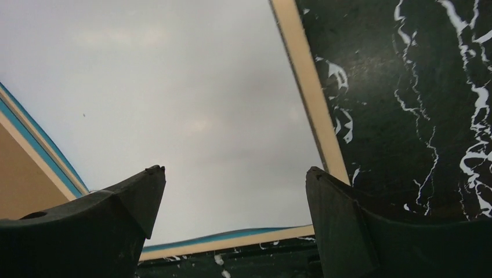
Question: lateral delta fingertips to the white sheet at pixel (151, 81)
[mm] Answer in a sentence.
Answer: To be in line with the white sheet at pixel (151, 81), the fingertips should slide 83 mm to the left.

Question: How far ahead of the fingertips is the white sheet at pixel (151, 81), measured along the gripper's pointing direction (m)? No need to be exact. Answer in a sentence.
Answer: The axial distance from the jaws to the white sheet at pixel (151, 81) is 0.12 m.

